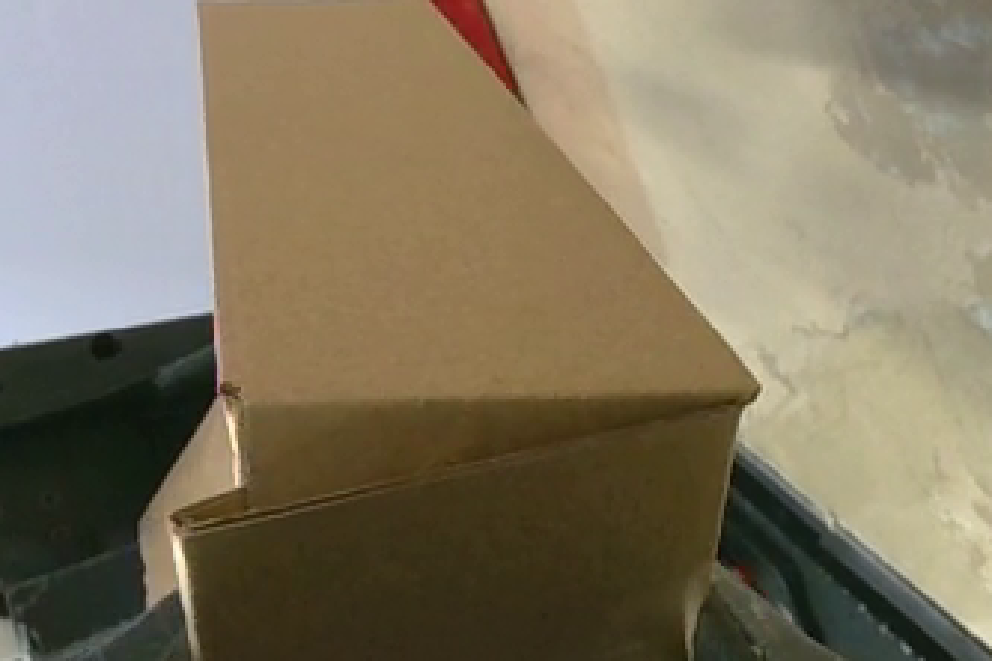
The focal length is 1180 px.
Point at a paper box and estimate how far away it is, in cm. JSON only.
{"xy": [442, 591], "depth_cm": 10.7}
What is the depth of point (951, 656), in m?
0.41
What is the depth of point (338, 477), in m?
0.10
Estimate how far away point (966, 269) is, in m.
0.26
